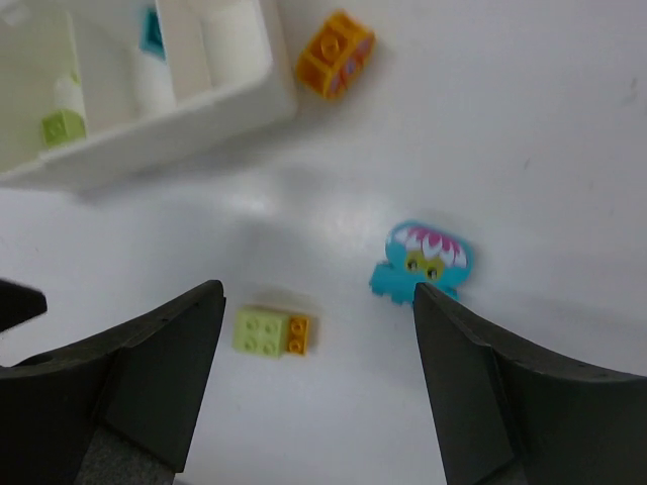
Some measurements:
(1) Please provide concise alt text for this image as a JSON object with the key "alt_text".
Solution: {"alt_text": "A robotic gripper with dark fingers above a pale surface holding colourful toy bricks and a divided white container."}
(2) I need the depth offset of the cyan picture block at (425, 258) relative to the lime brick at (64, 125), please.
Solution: -4.0 in
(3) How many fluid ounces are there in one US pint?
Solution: There are 16 US fluid ounces in one US pint.
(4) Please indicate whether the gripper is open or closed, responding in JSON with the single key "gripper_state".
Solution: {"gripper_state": "open"}
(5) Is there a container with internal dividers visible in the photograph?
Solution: Yes, a white container with internal dividers is visible.
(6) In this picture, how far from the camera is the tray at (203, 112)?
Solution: 11.0 in
